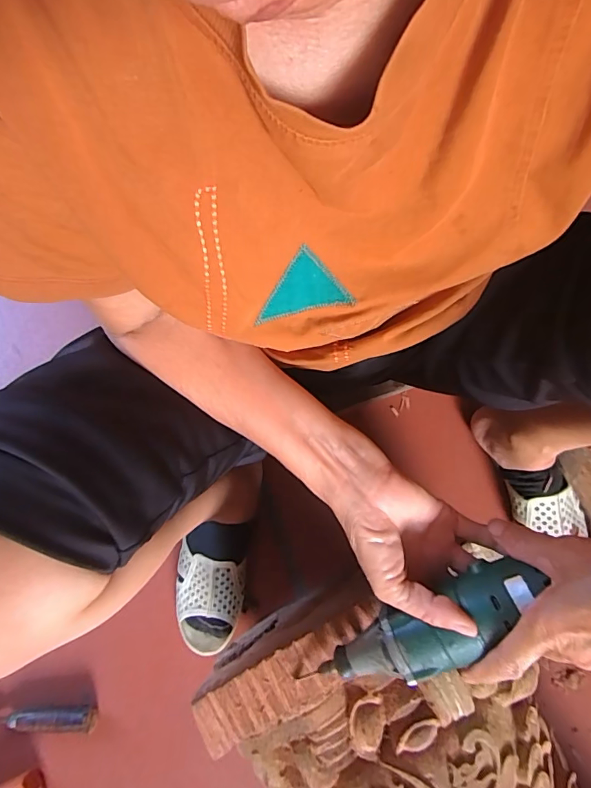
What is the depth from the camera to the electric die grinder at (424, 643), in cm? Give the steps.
Edge pixels: (321, 673), (536, 568)
Real size parallel to the image plane ≈ 17.5 cm
Size in pixels = √((536 − 321)² + (673 − 568)²) = 239 px
Focal length ≈ 440 px
Depth = focal length × real size ÷ size in pixels = 440 × 17.5 ÷ 239 = 32.2 cm
